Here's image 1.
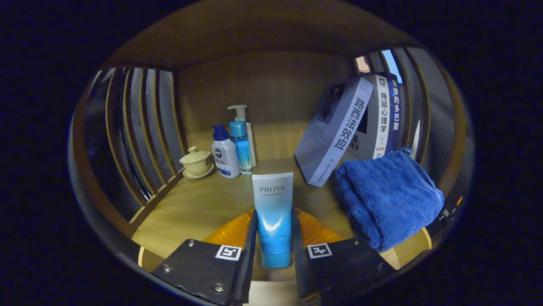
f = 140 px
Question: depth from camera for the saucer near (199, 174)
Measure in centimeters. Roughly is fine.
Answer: 30 centimetres

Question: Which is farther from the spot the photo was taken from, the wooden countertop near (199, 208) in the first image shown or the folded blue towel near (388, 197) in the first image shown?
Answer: the wooden countertop

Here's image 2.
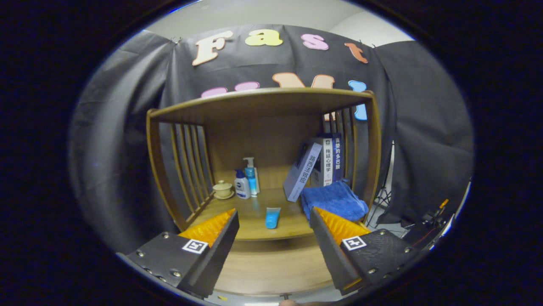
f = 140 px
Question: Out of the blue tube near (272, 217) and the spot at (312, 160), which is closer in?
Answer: the blue tube near (272, 217)

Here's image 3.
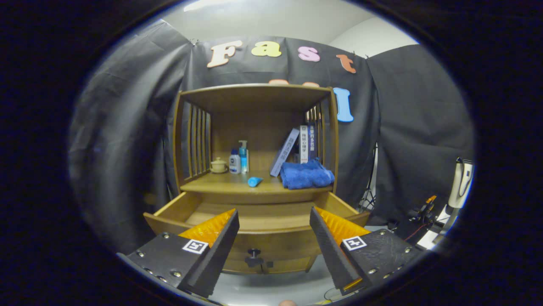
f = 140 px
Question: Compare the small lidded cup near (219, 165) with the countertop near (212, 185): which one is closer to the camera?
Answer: the countertop

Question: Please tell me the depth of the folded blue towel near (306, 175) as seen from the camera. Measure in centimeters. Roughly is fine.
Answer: 42 centimetres

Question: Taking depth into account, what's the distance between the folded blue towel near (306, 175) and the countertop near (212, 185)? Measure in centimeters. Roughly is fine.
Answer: 33 centimetres

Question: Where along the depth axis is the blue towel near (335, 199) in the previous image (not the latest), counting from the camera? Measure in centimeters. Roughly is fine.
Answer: 36 centimetres

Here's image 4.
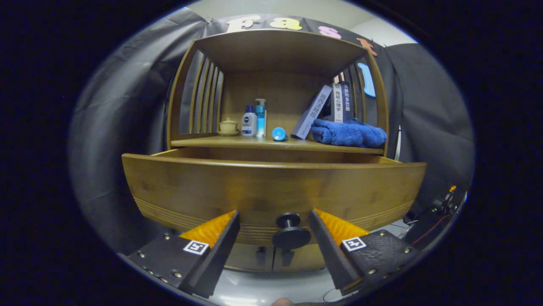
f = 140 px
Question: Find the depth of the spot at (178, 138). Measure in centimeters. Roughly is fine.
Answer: 29 centimetres

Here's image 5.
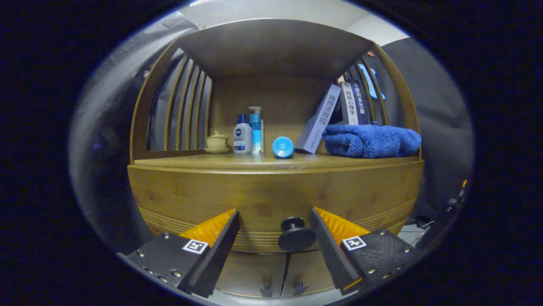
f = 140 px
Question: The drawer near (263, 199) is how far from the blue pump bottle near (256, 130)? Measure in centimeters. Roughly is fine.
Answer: 33 centimetres

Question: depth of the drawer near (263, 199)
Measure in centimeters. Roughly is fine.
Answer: 14 centimetres

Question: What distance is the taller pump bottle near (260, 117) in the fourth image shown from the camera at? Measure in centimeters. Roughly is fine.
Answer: 52 centimetres

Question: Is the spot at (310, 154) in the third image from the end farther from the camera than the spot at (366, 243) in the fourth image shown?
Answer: yes

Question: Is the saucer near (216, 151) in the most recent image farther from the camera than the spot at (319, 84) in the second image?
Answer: no

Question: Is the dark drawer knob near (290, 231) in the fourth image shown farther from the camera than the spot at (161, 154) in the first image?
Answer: no

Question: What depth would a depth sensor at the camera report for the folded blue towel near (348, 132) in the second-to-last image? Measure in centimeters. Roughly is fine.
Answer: 26 centimetres

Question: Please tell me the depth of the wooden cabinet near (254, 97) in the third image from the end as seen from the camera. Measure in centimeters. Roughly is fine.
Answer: 49 centimetres

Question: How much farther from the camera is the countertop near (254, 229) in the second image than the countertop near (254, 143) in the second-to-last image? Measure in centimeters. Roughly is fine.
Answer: 7 centimetres

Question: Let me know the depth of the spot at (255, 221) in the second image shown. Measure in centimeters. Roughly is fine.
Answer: 38 centimetres

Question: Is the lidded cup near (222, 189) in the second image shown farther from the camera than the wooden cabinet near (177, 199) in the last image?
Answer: yes

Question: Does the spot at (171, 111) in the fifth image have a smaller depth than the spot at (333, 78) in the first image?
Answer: yes

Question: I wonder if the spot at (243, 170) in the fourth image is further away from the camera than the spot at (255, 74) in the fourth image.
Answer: no

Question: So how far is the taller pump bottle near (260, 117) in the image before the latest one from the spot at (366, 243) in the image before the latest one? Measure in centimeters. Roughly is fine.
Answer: 54 centimetres

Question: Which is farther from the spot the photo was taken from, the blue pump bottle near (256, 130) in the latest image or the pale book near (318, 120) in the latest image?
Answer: the blue pump bottle

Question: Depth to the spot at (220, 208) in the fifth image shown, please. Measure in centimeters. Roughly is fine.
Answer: 14 centimetres

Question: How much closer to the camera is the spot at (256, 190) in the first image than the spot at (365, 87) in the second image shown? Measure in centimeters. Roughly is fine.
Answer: 50 centimetres

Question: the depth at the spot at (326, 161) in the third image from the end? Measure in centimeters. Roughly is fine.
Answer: 54 centimetres

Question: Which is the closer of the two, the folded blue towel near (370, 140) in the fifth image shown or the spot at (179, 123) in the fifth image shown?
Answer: the folded blue towel near (370, 140) in the fifth image shown

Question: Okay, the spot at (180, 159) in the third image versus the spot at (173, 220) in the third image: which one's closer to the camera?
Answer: the spot at (173, 220) in the third image

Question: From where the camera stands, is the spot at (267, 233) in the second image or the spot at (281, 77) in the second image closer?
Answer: the spot at (267, 233) in the second image

